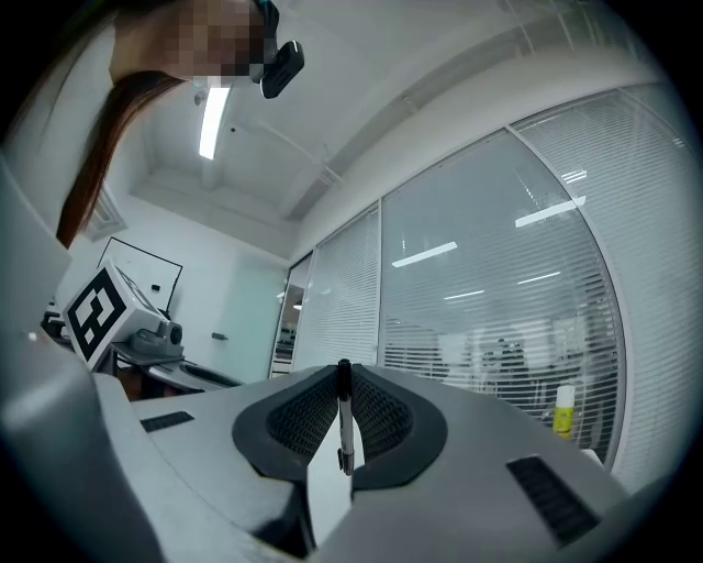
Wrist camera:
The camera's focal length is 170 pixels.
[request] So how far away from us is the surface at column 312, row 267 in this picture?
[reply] 185.7cm
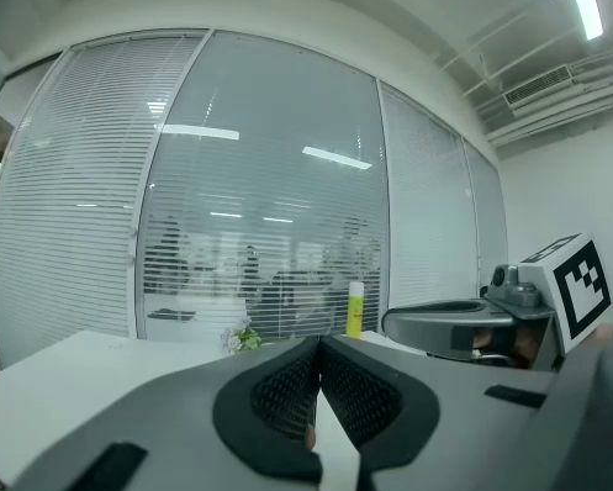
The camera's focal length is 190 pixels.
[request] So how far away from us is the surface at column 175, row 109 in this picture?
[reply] 57.2cm
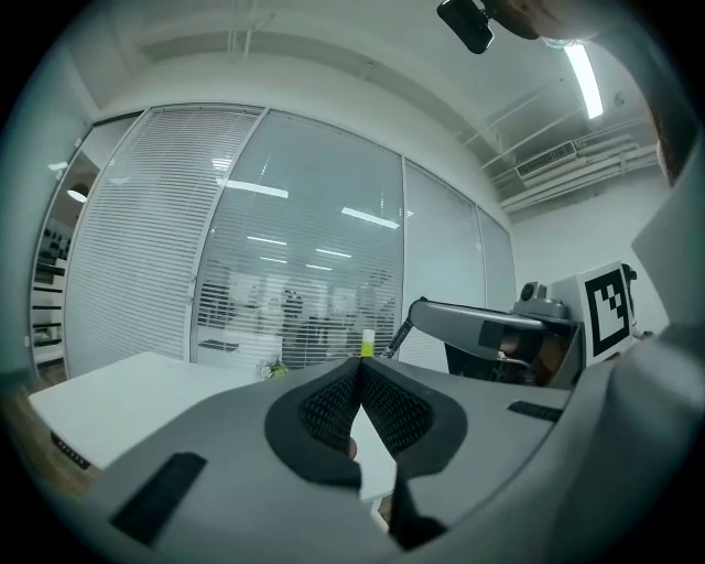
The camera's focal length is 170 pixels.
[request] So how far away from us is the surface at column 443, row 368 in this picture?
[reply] 105.8cm
